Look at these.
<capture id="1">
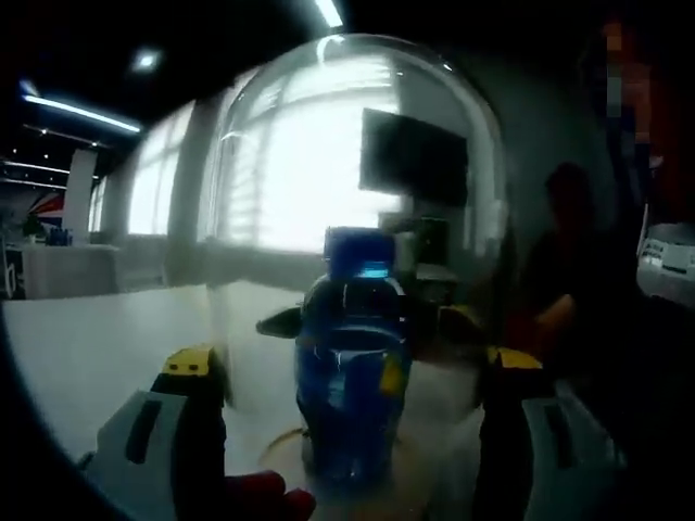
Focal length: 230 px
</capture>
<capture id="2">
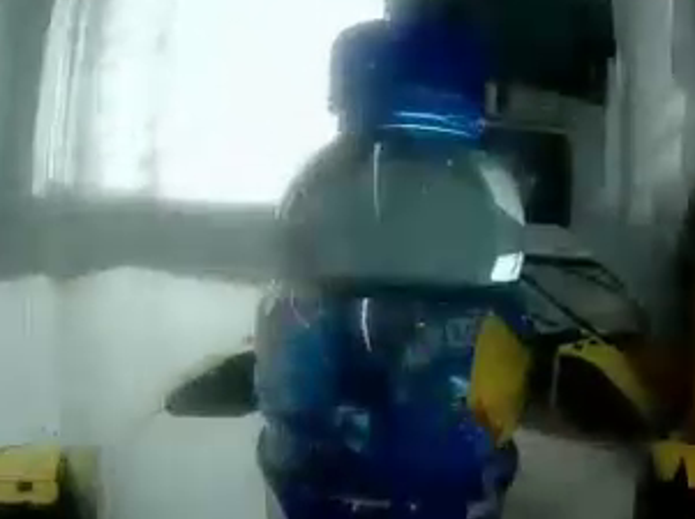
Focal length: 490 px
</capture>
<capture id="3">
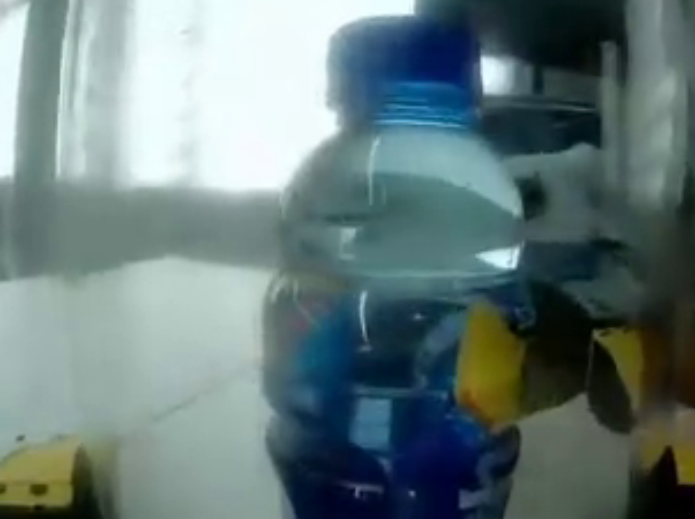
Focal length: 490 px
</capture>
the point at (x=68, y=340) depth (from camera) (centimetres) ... 56.3
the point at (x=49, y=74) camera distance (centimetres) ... 193.4
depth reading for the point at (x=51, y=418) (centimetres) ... 35.1
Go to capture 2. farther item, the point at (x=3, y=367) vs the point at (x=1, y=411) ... point at (x=3, y=367)
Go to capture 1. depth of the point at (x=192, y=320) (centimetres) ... 49.6
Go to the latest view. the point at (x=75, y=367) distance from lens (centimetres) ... 47.4
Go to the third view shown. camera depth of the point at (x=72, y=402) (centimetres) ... 39.4
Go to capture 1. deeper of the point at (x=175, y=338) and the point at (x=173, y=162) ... point at (x=173, y=162)
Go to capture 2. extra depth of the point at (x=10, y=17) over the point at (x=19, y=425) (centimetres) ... 146.7
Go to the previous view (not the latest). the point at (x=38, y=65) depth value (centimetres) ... 174.5
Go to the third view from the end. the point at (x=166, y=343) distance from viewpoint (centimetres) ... 33.5
